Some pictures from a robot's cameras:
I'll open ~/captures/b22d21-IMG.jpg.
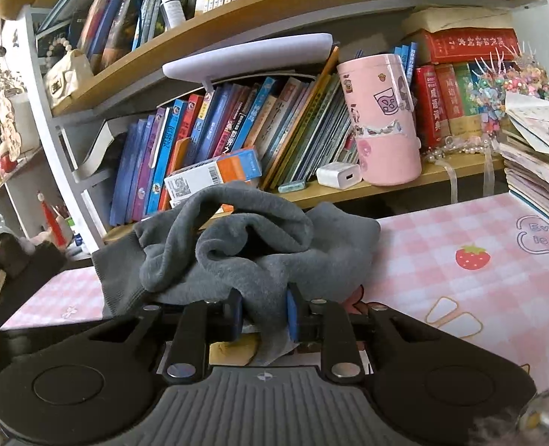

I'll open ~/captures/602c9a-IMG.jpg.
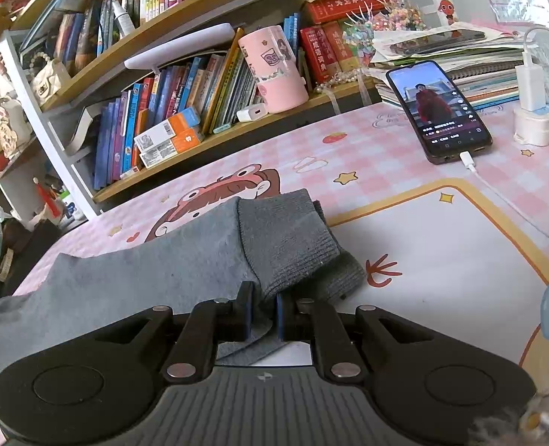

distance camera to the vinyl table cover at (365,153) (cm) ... 30.8
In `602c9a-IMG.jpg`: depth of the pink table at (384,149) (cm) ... 30.0
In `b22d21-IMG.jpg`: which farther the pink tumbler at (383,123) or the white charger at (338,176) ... white charger
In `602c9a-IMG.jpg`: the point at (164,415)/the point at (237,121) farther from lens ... point at (237,121)
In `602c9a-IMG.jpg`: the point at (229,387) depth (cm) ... 5.1
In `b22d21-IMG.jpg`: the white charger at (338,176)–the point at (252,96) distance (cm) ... 17.4
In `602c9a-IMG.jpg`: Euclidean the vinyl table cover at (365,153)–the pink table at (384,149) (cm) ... 2.4
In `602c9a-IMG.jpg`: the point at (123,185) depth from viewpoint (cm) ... 58.9
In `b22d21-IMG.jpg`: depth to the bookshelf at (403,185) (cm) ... 33.9
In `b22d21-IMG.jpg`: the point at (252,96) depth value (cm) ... 38.5
